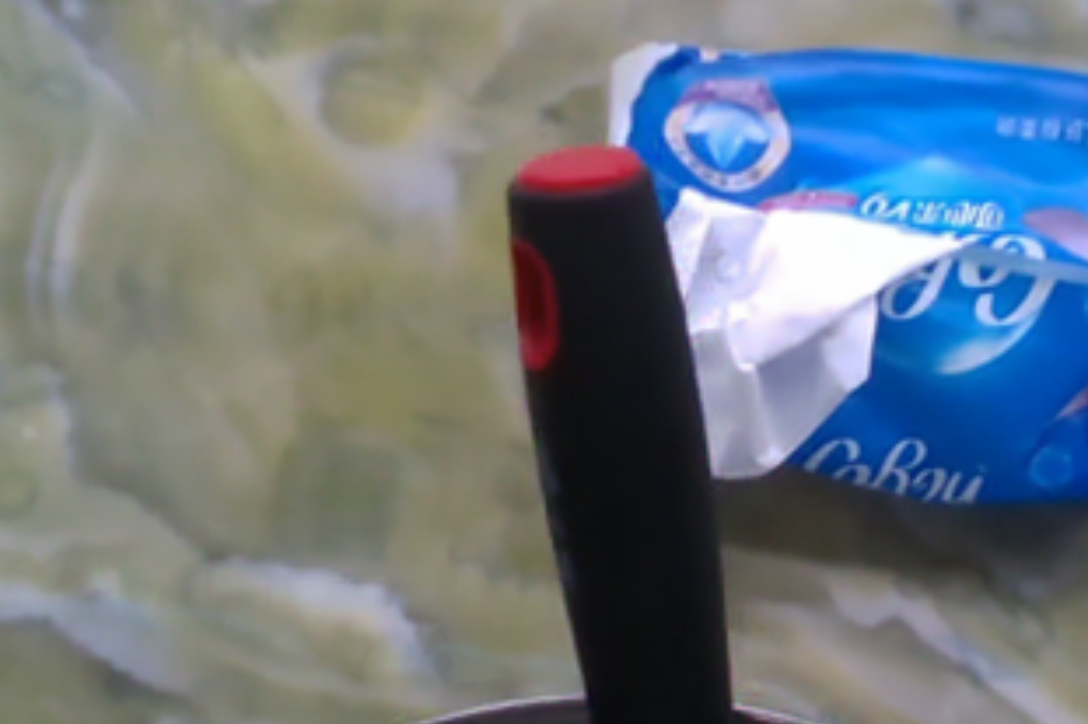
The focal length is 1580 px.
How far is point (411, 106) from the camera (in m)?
0.411
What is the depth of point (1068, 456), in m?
0.379
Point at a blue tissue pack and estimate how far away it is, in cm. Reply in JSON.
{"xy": [1023, 400], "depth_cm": 37.1}
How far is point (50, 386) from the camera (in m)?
0.402
